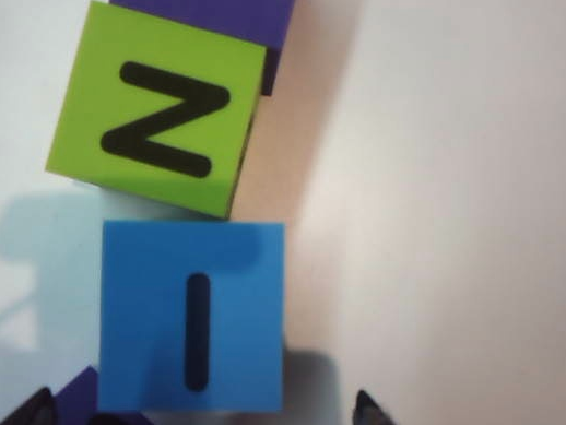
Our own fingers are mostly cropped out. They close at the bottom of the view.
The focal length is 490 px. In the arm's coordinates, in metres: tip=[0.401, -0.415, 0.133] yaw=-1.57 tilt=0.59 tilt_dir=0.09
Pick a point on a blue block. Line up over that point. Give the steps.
Blue block: pixel (191, 306)
Where the gripper would land: (223, 363)
Error right in the picture ≈ -0.009 m
Error up in the picture ≈ 0.014 m
Picture right, in the arm's axes = (cos(yaw), sin(yaw)) = (cos(-1.57), sin(-1.57)) = (0.001, -1.000)
Picture up, in the arm's axes = (-sin(yaw), cos(yaw)) = (1.000, 0.001)
Move = error right × picture right + error up × picture up = -0.009 × (0.001, -1.000) + 0.014 × (1.000, 0.001) = (0.014, 0.009) m
Target = tip + move = (0.401, -0.415) + (0.014, 0.009) = (0.415, -0.406) m
Distance to move = √(0.014² + 0.009²) = 0.017 m
Already lined up (within 0.02 m)? 0.017 < 0.02, so yes
